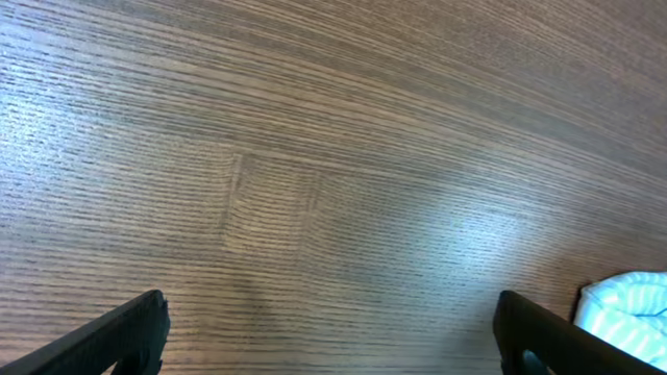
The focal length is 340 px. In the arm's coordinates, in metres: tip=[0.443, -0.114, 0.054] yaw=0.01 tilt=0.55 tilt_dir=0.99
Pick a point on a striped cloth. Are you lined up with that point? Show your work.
Striped cloth: at (621, 311)
Going straight down, the gripper lands at: (286, 259)
Offset right in the image: about 0.223 m
Offset up in the image: about -0.047 m
Image right, in the arm's axes = (cos(yaw), sin(yaw)) = (cos(0.01), sin(0.01)) = (1.000, 0.010)
Image up, in the arm's axes = (-sin(yaw), cos(yaw)) = (-0.010, 1.000)
Move = offset right * image right + offset up * image up = 0.223 * (1.000, 0.010) + (-0.047) * (-0.010, 1.000) = (0.223, -0.045) m
New position = tip + move = (0.443, -0.114) + (0.223, -0.045) = (0.666, -0.159) m
Length of the move = sqrt(0.223^2 + (-0.045)^2) = 0.227 m
Lined up (within 0.02 m)? 0.227 >= 0.02, so no
